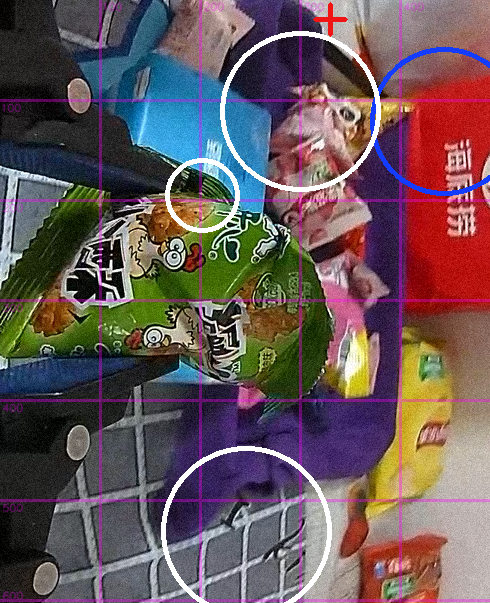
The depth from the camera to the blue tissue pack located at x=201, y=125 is 21.7 centimetres.
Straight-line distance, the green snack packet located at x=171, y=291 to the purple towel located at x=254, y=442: 21.3 centimetres.
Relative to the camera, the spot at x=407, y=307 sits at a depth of 42.6 centimetres.
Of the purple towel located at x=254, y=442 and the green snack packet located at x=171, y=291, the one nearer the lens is the green snack packet.
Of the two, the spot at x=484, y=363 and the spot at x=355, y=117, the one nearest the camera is the spot at x=355, y=117.
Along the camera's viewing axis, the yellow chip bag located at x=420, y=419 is 42.6 centimetres out.
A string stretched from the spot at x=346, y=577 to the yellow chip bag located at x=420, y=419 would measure 18.7 centimetres.
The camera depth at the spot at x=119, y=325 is 10.2 centimetres.
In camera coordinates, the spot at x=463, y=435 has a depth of 47.7 centimetres.
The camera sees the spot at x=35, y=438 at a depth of 7.3 centimetres.
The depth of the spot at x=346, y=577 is 41.9 centimetres.
